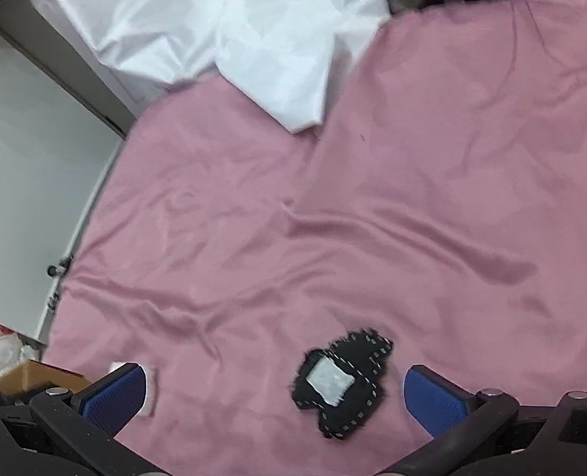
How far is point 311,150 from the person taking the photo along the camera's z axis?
36.7 cm

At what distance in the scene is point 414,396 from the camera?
0.383 feet

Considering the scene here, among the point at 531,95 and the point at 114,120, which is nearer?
the point at 531,95

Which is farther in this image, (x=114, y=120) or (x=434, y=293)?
(x=114, y=120)

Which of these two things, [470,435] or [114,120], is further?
[114,120]

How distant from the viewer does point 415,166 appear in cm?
29.7

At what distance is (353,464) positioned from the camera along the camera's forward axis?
20.8cm

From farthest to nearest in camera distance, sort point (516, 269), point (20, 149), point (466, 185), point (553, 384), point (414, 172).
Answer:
point (20, 149), point (414, 172), point (466, 185), point (516, 269), point (553, 384)

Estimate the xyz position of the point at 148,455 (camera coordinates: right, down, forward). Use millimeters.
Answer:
(-123, 184, 293)

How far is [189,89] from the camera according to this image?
55.3cm

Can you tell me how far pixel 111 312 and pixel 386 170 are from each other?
310 millimetres

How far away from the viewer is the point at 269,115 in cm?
42.7

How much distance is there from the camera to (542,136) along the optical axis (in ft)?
0.81

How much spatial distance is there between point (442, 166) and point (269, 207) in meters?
0.15

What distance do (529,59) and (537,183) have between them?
133mm

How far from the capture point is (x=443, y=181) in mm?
274

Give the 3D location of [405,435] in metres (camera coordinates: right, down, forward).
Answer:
(0.064, 0.108, 0.200)

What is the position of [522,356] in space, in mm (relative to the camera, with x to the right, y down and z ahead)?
(125, 62, 187)

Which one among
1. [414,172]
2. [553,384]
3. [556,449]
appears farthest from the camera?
[414,172]

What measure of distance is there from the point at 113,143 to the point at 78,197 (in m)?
0.29

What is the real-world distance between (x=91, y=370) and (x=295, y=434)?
0.859 feet

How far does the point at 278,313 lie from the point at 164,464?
0.522ft

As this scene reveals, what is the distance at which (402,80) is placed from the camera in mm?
346
